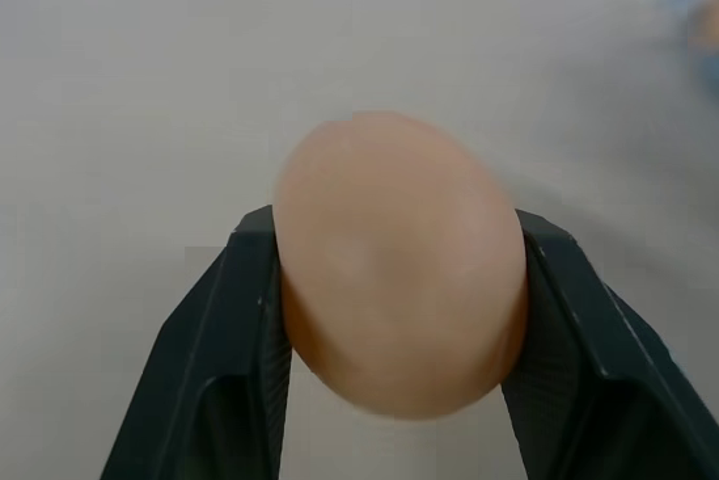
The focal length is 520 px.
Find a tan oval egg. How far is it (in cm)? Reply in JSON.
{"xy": [400, 239], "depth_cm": 6.8}
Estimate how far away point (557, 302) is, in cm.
6.6
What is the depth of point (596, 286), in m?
0.067
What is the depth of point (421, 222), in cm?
6.9
